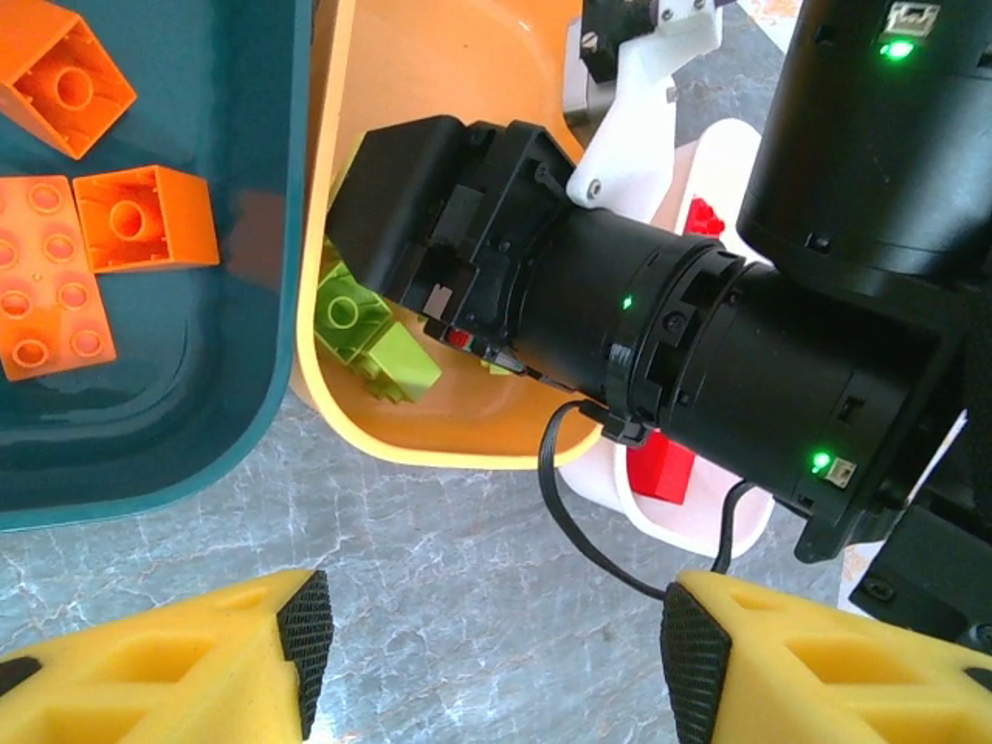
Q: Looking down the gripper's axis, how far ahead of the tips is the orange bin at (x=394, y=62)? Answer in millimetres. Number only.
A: 246
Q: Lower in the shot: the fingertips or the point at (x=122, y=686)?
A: the point at (x=122, y=686)
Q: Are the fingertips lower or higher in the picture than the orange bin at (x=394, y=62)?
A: lower
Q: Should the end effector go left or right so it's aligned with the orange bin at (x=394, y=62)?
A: left
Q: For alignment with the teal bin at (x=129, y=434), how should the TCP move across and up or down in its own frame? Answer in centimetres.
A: 13.3 to the left; 4.3 down
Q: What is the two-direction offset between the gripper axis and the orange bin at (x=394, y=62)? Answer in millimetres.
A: 49 to the left; 79 up
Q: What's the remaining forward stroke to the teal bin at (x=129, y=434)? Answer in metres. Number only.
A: 0.116
